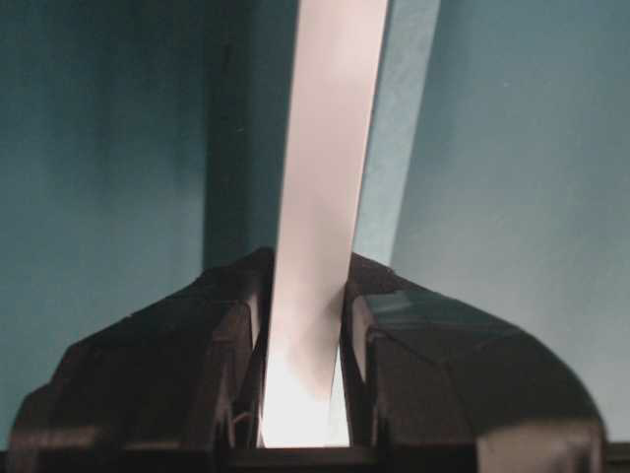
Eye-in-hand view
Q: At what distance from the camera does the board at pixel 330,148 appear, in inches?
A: Roughly 4.6 in.
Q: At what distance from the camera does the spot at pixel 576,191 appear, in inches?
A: Roughly 7.3 in.
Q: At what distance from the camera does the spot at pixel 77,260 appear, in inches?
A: Roughly 7.5 in.
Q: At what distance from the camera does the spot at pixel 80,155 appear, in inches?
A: Roughly 7.1 in.
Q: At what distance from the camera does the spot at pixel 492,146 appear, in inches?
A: Roughly 7.1 in.
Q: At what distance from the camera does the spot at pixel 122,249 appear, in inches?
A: Roughly 7.4 in.
